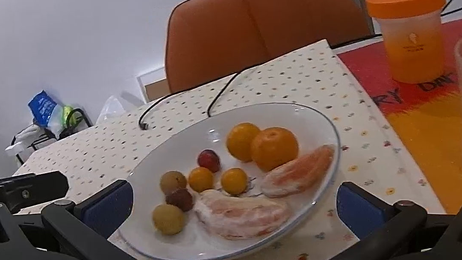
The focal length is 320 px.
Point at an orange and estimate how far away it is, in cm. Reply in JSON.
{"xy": [275, 147], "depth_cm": 27.5}
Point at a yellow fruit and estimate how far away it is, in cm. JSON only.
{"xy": [234, 180], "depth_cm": 27.4}
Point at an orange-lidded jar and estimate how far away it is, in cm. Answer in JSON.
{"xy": [405, 12], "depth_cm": 30.1}
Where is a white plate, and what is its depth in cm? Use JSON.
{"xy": [194, 246], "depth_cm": 23.9}
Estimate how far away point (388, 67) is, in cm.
40.7
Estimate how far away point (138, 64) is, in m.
1.838
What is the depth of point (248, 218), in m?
0.221
